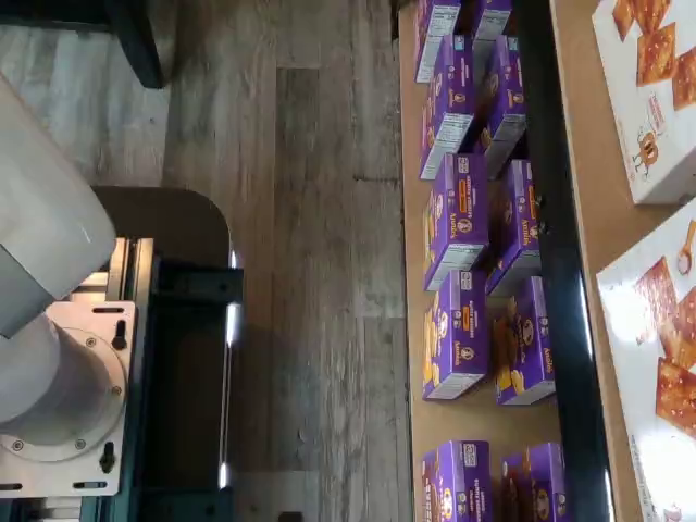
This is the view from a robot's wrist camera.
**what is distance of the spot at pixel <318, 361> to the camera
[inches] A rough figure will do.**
It's roughly 39in from the lens.

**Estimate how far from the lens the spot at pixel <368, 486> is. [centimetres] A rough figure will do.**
Roughly 95cm from the viewpoint.

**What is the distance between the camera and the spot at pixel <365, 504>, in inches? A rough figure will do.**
37in.

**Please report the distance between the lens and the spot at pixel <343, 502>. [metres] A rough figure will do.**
Roughly 0.94m from the viewpoint.

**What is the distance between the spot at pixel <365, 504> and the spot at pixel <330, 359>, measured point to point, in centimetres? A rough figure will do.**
Around 21cm.

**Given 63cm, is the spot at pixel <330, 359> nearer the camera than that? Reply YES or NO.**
NO.

